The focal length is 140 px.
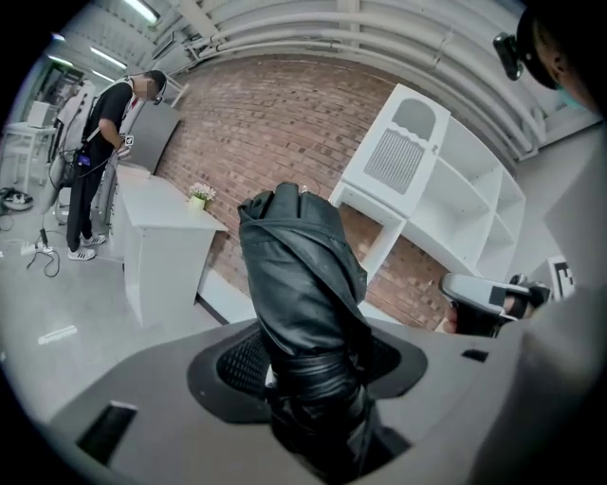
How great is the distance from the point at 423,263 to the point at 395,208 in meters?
0.522

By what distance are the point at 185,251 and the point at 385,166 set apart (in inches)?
42.36

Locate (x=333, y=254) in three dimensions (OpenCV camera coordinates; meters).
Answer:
(0.017, 0.007, 0.086)

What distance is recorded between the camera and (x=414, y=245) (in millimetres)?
719

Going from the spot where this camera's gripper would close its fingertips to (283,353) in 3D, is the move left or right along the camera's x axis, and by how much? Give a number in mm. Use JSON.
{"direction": "left", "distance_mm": 24}

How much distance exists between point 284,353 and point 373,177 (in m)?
0.564

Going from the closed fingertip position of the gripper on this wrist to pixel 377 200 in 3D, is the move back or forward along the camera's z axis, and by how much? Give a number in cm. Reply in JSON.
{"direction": "forward", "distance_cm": 36.8}

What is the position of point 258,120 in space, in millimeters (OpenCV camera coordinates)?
(-365, -945, 869)

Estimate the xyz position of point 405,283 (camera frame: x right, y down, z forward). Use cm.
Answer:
(59.7, 24.3, 74.3)

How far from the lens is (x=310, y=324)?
0.262 feet

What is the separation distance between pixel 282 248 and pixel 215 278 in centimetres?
119.9

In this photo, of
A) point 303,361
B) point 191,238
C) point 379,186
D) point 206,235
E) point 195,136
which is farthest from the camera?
point 195,136

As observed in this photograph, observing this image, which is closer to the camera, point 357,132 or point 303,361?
point 303,361

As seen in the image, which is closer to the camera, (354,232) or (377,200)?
(377,200)

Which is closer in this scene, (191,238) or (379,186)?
(379,186)

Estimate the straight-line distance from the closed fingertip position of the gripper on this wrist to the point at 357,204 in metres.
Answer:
0.591

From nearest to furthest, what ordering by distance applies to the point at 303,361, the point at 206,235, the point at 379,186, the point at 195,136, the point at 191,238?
the point at 303,361, the point at 379,186, the point at 191,238, the point at 206,235, the point at 195,136

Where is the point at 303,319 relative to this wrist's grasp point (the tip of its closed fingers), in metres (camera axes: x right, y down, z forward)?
(-0.009, -0.007, -0.030)

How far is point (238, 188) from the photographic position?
930 mm

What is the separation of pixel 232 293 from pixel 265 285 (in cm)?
110.3

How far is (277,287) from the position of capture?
83mm

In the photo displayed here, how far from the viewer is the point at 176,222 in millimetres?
578

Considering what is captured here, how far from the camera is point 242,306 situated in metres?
0.977

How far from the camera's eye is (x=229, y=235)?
96.3 centimetres

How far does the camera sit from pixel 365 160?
1.535 feet

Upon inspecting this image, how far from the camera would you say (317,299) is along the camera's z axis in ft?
0.265

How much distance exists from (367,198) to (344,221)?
0.311m
